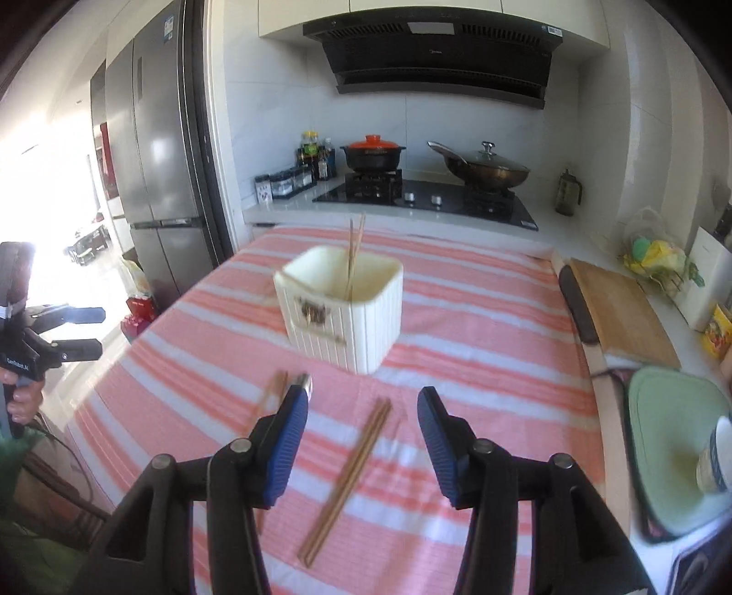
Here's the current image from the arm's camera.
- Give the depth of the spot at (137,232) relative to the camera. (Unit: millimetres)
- roughly 1176 millimetres
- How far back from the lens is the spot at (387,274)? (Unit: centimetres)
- roughly 41.6 centimetres
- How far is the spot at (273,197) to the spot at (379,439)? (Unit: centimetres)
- roughly 96.0 centimetres
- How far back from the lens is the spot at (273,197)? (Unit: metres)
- roughly 0.972 metres
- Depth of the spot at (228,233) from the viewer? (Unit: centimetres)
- roughly 91.6 centimetres
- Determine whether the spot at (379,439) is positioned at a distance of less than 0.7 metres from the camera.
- yes
